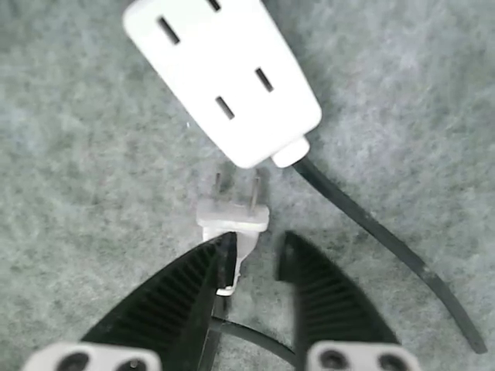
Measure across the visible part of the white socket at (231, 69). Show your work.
Physical span ≈ 2.8 cm
Opposite edges: (184, 106), (279, 32)
Apparent span = √((279 − 184)² + (106 − 32)²) = 120 px
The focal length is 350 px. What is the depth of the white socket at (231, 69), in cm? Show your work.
Depth = focal length × physical span ÷ apparent span = 350 × 2.8 ÷ 120 = 8.2 cm
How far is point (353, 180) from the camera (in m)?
0.113
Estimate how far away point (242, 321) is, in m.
0.141
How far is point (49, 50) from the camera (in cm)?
9.7
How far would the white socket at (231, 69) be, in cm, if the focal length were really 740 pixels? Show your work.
Depth = focal length × physical span ÷ apparent span = 740 × 2.8 ÷ 120 = 17.3 cm
